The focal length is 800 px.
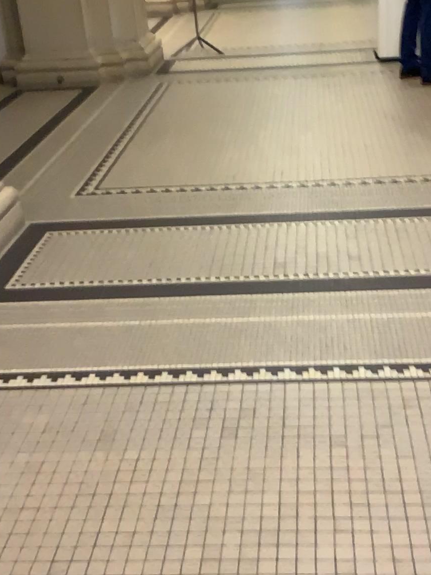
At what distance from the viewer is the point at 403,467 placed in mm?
2108

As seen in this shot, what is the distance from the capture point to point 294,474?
2.13 meters

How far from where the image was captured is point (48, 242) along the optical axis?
141 inches

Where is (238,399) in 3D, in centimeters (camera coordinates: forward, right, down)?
(241, 7, 33)

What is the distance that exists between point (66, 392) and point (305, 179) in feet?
6.23

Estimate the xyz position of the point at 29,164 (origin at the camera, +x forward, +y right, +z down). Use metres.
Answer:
(4.46, -1.03, -0.69)

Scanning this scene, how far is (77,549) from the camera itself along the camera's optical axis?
1980 millimetres

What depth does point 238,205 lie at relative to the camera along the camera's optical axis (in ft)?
12.3

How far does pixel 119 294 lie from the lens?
3092 millimetres

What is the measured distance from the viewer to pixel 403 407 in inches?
90.9

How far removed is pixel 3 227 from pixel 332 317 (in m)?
1.66

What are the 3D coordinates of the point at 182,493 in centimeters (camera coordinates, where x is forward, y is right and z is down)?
(211, -8, 52)

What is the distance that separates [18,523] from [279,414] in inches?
29.7

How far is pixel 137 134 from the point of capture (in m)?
4.80

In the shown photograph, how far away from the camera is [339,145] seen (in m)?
4.38
